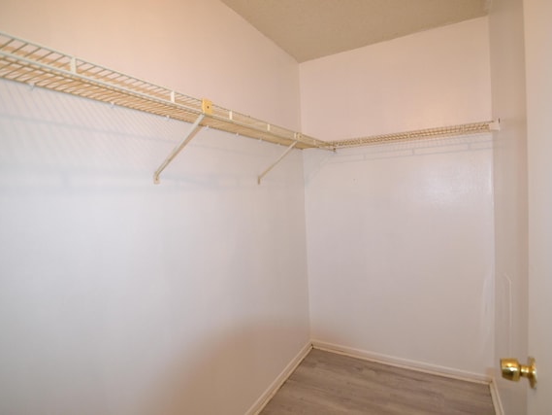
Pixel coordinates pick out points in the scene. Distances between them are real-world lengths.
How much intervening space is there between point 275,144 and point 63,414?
189 cm

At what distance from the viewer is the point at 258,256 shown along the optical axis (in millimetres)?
1951

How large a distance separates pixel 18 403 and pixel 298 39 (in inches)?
102

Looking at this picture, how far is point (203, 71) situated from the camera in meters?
1.56

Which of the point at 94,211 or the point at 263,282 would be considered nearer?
the point at 94,211

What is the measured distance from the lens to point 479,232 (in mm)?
1947

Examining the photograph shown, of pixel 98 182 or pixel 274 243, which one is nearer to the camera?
pixel 98 182

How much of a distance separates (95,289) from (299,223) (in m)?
1.74

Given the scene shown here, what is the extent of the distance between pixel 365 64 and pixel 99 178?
2254 millimetres

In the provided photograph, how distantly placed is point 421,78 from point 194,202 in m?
2.03

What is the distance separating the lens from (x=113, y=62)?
113 centimetres

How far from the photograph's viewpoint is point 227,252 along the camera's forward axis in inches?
66.3

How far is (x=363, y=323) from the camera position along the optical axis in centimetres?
242

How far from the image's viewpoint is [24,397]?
0.87m

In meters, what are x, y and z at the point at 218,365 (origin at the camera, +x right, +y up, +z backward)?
(-0.33, -0.93, -1.58)

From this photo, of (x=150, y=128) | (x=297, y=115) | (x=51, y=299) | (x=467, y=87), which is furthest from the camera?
(x=297, y=115)

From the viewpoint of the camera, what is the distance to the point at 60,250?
95cm

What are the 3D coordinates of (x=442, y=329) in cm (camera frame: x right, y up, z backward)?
(138, -101, -211)

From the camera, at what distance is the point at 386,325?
2.32 meters

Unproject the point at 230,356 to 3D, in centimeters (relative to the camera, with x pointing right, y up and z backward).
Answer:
(-28, -93, -166)

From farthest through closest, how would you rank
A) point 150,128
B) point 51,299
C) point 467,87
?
point 467,87 → point 150,128 → point 51,299

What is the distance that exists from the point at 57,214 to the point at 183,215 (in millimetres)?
537

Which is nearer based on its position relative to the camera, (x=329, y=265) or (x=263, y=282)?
(x=263, y=282)
